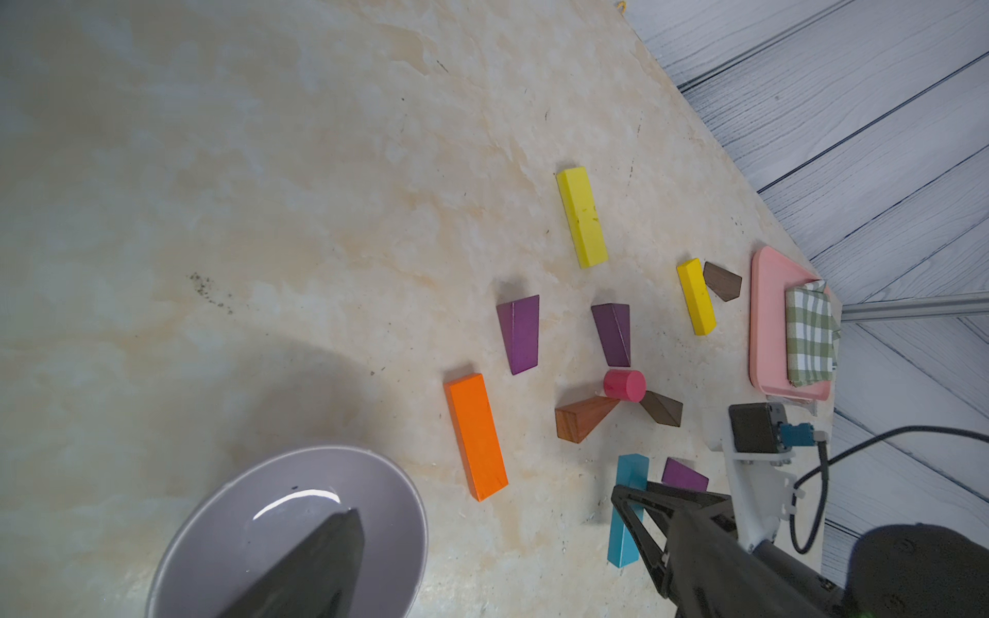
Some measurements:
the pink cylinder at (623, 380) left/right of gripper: right
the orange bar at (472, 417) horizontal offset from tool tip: left by 0.027 m
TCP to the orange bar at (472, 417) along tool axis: 0.147 m
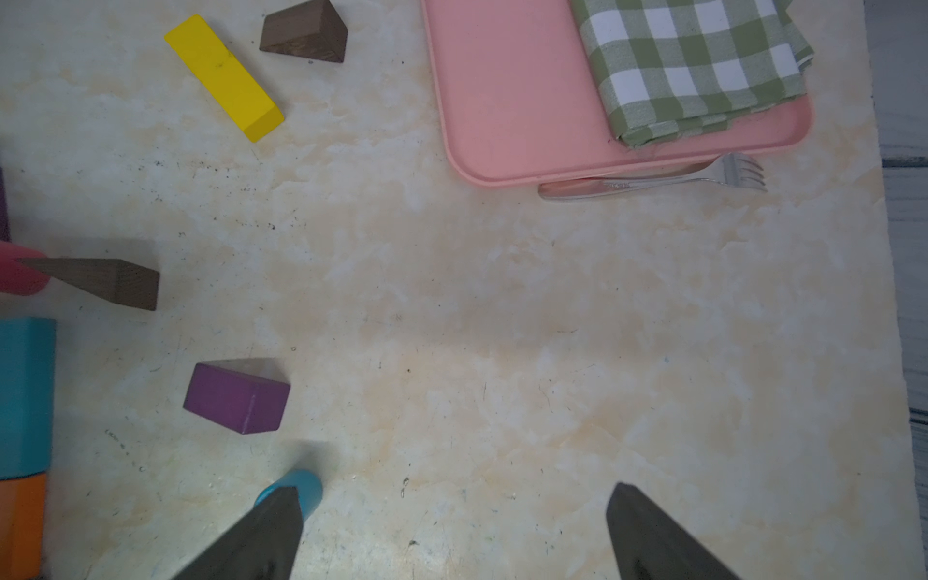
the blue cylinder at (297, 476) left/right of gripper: left
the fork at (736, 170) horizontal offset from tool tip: right by 0.216 m
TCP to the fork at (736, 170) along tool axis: 0.212 m
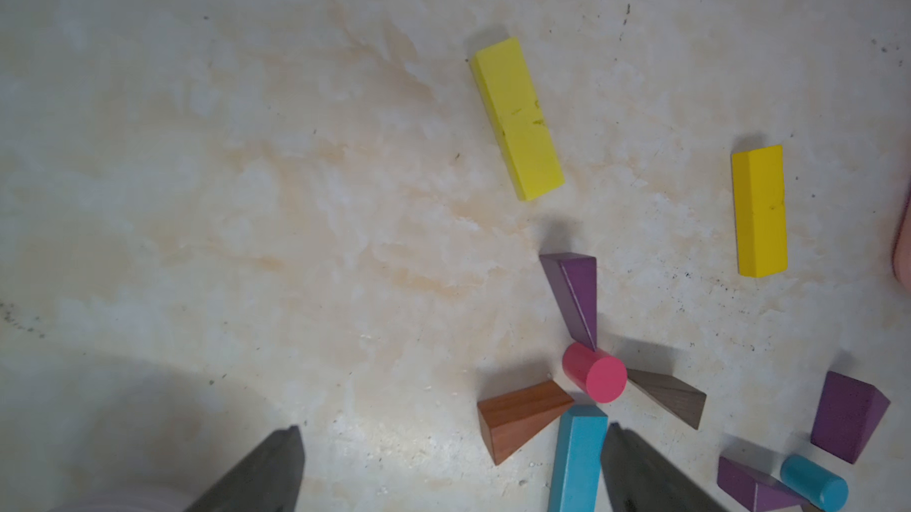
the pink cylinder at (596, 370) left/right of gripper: right
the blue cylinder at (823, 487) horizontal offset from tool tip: right by 0.304 m
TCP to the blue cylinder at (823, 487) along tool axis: 0.095 m
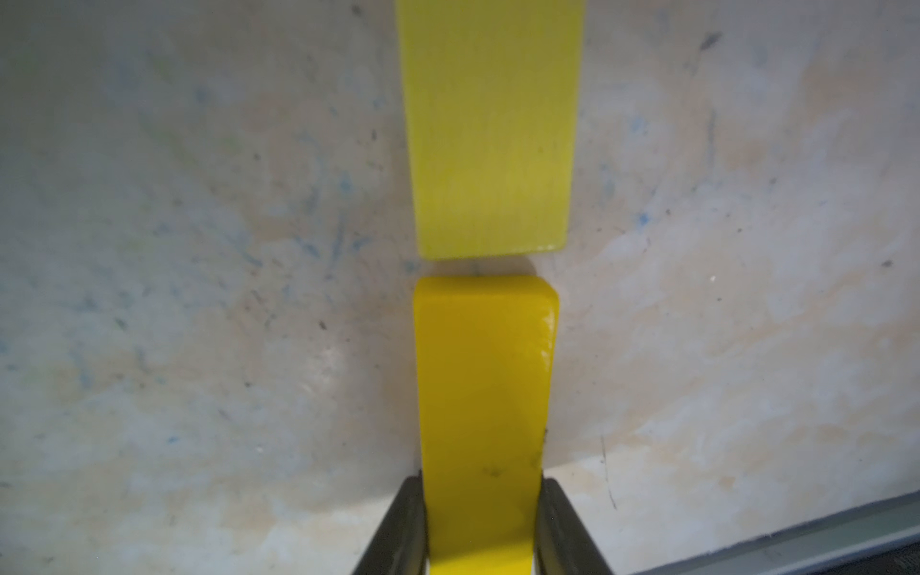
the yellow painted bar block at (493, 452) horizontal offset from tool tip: right by 0.005 m
